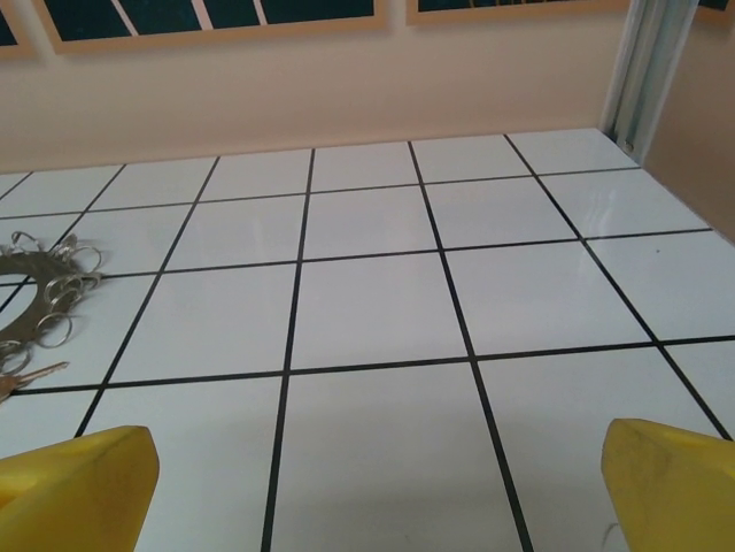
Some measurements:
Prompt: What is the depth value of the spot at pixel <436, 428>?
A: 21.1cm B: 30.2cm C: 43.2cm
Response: A: 21.1cm

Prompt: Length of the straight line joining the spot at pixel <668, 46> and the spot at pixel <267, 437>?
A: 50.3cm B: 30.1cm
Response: A: 50.3cm

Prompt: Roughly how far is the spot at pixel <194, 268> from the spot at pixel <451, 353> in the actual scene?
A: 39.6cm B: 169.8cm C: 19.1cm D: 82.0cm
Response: C: 19.1cm

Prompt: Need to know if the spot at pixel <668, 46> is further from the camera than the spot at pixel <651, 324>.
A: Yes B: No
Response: A: Yes

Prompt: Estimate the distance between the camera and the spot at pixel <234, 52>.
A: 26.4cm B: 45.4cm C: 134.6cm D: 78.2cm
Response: B: 45.4cm

